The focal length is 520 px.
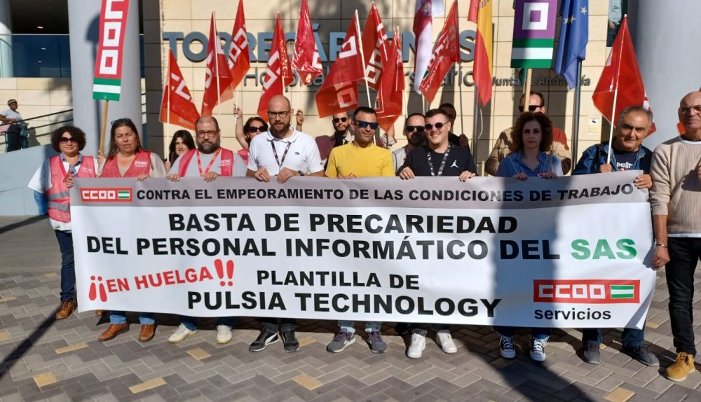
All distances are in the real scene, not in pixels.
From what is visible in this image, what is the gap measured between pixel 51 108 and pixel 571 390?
15.1 meters

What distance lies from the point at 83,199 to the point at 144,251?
736 millimetres

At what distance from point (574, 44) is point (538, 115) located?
3.86 meters

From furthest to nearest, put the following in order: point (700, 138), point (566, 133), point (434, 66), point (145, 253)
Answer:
point (566, 133), point (434, 66), point (145, 253), point (700, 138)

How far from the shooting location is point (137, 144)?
4828mm

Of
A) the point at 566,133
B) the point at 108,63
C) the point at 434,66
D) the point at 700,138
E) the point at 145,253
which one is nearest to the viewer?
the point at 700,138

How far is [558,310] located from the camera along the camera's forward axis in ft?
13.4

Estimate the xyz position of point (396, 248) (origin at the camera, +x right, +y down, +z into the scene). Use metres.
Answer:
(0.37, 0.39, 4.23)

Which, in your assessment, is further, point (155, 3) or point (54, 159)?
point (155, 3)

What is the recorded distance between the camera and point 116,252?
458 centimetres

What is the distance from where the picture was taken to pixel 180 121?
8055 millimetres

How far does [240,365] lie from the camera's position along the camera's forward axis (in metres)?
4.10

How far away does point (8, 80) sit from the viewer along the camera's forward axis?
551 inches

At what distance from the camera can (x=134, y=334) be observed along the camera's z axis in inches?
187

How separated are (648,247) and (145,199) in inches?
162

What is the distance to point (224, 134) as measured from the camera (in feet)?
37.4

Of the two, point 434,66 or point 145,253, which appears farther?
point 434,66

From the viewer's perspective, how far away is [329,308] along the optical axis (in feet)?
14.3

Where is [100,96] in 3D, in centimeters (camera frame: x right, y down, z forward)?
(-283, -119, 588)

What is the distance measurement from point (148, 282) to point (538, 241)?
331cm

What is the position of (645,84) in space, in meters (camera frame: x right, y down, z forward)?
(4.89, -1.93, 8.60)

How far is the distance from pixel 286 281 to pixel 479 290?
159 cm
